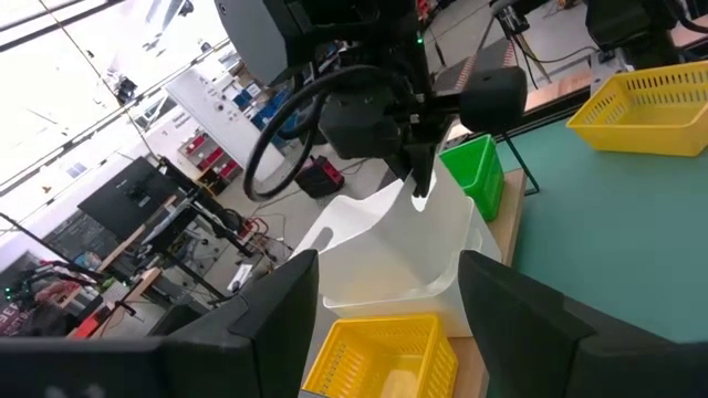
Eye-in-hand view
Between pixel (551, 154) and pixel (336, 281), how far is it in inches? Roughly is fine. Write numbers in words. Seventeen inches
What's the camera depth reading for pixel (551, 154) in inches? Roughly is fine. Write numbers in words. Twenty-three inches
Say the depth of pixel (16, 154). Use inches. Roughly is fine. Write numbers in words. One hundred thirty-four inches
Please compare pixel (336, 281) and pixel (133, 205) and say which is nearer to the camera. Pixel (336, 281)
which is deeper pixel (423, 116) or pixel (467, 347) Pixel (467, 347)
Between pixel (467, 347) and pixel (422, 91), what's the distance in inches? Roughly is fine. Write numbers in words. Eleven inches
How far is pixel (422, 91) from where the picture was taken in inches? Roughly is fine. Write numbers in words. Ten inches
